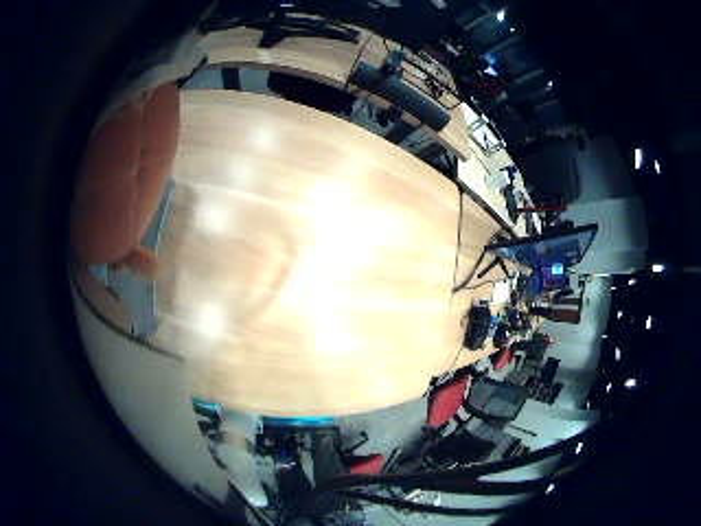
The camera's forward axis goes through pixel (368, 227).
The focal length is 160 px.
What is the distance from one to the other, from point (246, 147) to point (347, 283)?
0.359 meters

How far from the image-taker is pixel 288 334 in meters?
0.268

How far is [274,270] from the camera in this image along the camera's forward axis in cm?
27.4

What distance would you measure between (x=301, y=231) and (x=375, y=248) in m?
0.165

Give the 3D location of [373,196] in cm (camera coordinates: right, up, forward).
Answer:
(1.7, 9.9, 37.8)

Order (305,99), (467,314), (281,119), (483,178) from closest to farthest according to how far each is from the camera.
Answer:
(281,119) → (467,314) → (305,99) → (483,178)

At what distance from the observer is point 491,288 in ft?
2.210

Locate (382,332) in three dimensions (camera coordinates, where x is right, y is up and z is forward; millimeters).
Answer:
(38, -221, 352)

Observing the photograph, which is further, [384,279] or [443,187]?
[443,187]

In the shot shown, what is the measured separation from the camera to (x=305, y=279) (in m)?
0.296

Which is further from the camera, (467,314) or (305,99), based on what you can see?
(305,99)

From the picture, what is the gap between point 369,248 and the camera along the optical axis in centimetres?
36.0

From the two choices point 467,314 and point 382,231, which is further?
point 467,314

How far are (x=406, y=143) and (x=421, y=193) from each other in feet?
3.133

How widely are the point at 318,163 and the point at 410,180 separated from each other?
25.1cm

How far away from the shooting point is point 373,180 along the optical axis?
38.2 centimetres

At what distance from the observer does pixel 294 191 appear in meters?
0.302

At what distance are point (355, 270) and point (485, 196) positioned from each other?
77.2 centimetres

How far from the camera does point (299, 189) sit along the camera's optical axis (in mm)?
307

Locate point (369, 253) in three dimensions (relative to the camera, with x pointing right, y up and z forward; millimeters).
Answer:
(6, -33, 359)

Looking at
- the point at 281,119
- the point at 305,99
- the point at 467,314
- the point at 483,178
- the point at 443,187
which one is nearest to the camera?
the point at 281,119

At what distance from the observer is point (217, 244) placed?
0.231 m

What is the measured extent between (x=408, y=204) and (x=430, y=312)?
30.6cm
